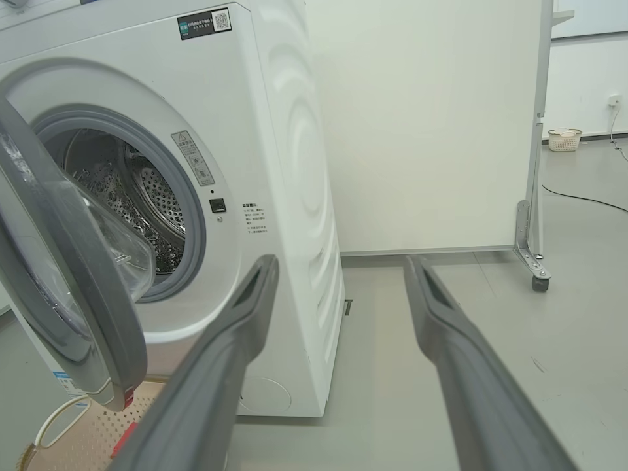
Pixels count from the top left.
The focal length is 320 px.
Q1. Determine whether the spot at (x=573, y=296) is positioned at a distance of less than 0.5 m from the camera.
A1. Nope.

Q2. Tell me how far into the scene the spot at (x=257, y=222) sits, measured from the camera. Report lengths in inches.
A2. About 18.2 in.

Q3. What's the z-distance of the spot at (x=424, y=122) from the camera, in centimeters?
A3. About 92.3 cm.

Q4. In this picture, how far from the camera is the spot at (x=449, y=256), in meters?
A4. About 1.175 m.

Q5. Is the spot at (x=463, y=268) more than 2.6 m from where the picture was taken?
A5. Nope.

